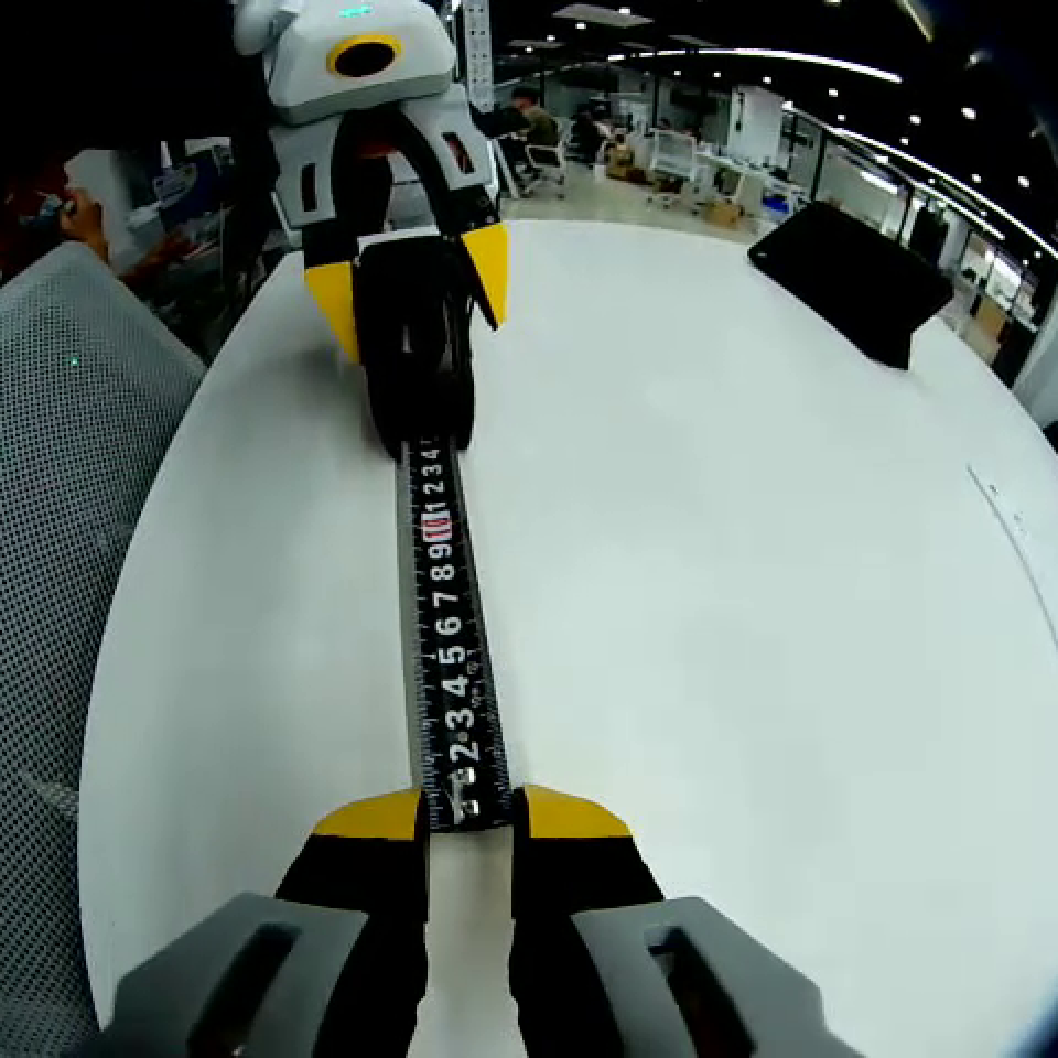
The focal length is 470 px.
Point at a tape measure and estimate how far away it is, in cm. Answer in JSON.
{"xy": [463, 776], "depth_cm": 11.7}
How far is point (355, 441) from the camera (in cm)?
21.4
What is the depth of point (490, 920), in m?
0.105
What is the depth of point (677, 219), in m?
2.634
